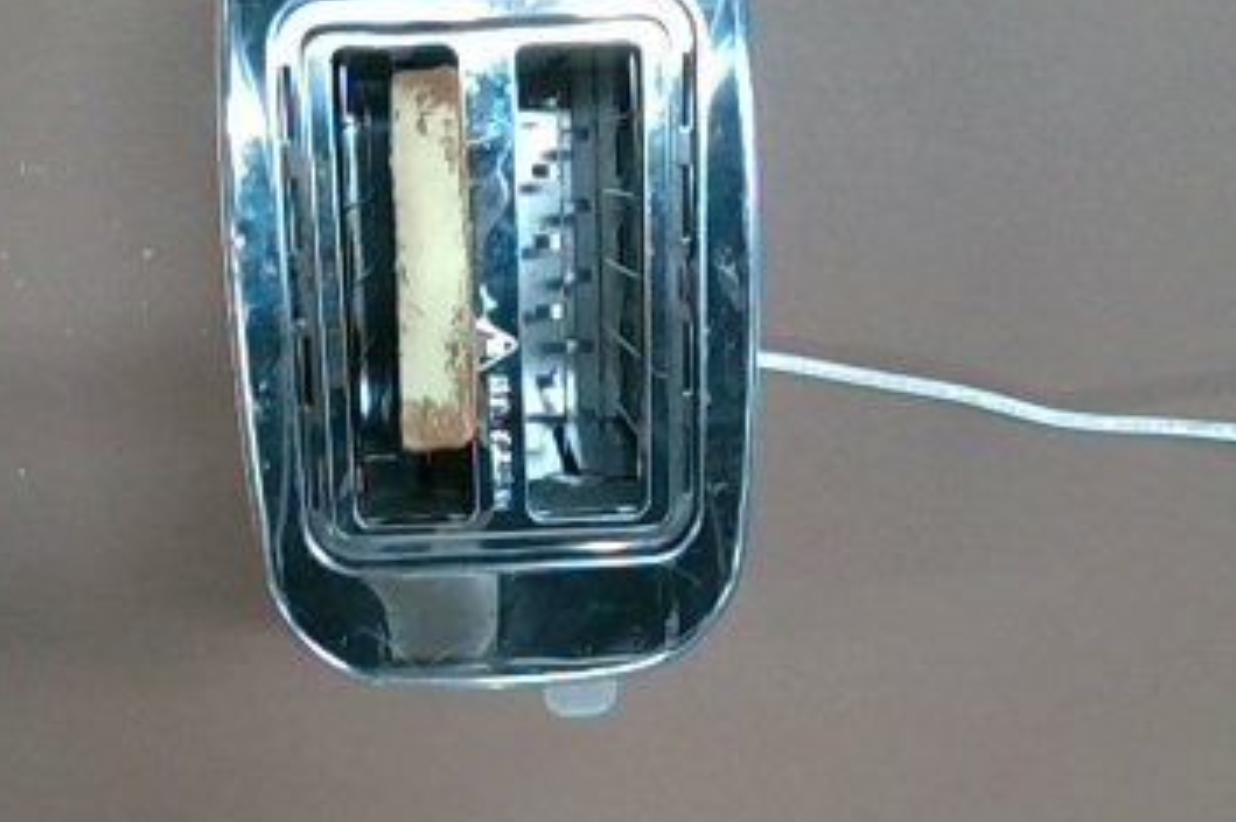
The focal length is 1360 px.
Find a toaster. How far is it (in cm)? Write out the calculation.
Position in the image: (484, 264)
Edges: (228, 273), (756, 250)
Apparent span = sqrt((756 - 228)^2 + (273 - 250)^2) = 529 px
True span ≈ 15.4 cm
Distance from the camera = focal length * true span / apparent span = 1360 * 15.4 / 529 = 39.6 cm
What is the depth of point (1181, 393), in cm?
59.6
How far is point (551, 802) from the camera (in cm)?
62.8
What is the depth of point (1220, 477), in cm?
60.5
